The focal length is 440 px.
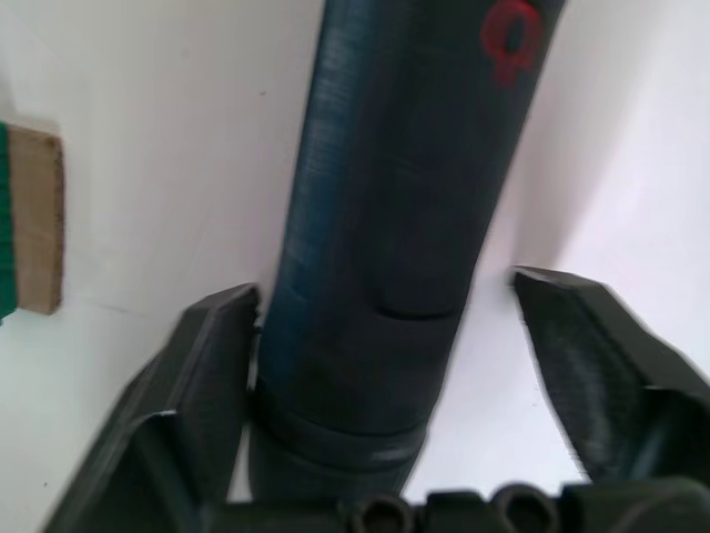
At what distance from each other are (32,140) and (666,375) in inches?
5.01

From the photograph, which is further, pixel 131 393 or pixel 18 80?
pixel 18 80

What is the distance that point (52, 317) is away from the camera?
111 mm

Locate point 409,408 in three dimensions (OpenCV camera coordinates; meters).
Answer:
(0.010, 0.027, 0.083)

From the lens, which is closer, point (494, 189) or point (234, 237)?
point (494, 189)

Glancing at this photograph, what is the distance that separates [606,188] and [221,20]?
87 mm

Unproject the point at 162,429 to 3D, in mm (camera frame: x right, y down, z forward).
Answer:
(-27, 23, 61)

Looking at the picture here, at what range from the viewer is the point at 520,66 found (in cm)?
6.9

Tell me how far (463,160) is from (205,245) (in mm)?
60

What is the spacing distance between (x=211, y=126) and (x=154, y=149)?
0.014 metres

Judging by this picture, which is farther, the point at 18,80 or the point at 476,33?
the point at 18,80

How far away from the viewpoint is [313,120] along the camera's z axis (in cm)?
7.2

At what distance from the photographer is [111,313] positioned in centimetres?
10.9

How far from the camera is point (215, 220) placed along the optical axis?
9.6cm

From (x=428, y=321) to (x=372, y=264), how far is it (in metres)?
0.015

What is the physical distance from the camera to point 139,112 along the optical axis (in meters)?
0.090

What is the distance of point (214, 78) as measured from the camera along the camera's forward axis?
0.286 feet

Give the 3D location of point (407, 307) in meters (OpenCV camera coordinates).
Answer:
(0.009, 0.007, 0.076)

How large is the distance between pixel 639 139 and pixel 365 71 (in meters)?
0.064

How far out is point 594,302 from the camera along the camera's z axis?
73 mm

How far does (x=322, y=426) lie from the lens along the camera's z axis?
8.1cm
